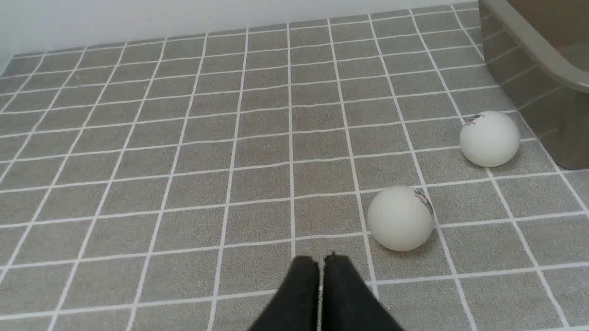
In this picture, how far from the camera is the spot at (501, 241)? A rough figure will do.
Answer:
11 in
So how far away from us is the spot at (120, 160) in this picture? A rough figure will do.
Answer:
16 in
Camera distance of the spot at (237, 194)? A rough figure will do.
Answer:
14 in
Give me the depth of the spot at (524, 65). A rough figure will do.
Answer:
13 in
What is the depth value of the spot at (575, 58)? A rough figure will do.
Answer:
17 in
how far the spot at (120, 160) from the spot at (575, 58)
A rough figure will do.
Answer:
17 in
